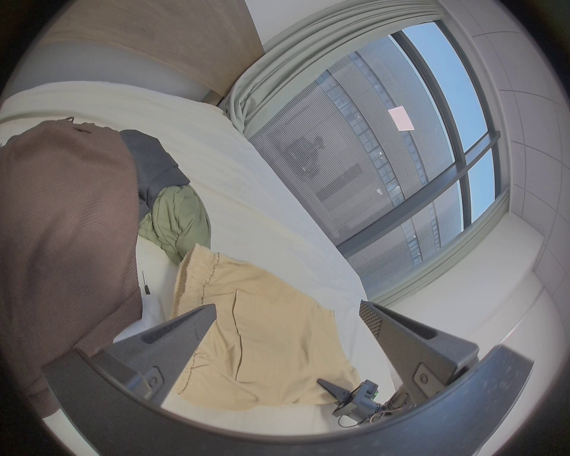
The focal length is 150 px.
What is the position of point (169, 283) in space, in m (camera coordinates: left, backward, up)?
(0.153, -0.165, -0.071)

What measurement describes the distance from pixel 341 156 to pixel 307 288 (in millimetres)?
1059

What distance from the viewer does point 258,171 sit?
71.4cm

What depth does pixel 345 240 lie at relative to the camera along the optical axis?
146.8 centimetres

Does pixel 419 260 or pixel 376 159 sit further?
pixel 419 260

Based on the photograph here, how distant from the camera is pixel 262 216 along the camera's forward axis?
0.473 m

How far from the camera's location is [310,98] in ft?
2.905

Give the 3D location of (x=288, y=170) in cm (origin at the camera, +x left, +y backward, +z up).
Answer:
(-1.8, -116.9, 46.5)

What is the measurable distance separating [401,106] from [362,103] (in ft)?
1.196

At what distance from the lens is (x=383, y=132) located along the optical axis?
972mm

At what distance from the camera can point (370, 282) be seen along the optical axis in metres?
1.593

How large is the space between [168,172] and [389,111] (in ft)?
4.829

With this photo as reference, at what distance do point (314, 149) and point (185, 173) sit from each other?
1031mm

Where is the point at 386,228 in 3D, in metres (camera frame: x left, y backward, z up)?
(-0.899, -1.231, 0.006)

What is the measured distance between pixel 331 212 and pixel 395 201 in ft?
2.084

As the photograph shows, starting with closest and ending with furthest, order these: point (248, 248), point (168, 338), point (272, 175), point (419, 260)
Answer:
point (168, 338) → point (248, 248) → point (272, 175) → point (419, 260)

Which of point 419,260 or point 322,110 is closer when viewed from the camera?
point 322,110

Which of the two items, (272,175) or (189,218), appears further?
(272,175)

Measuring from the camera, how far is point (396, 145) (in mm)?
1010

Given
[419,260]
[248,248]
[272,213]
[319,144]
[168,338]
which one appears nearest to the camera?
[168,338]

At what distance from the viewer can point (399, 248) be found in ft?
4.517

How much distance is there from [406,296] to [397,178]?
4.515 ft

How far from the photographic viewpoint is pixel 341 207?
131.6 cm
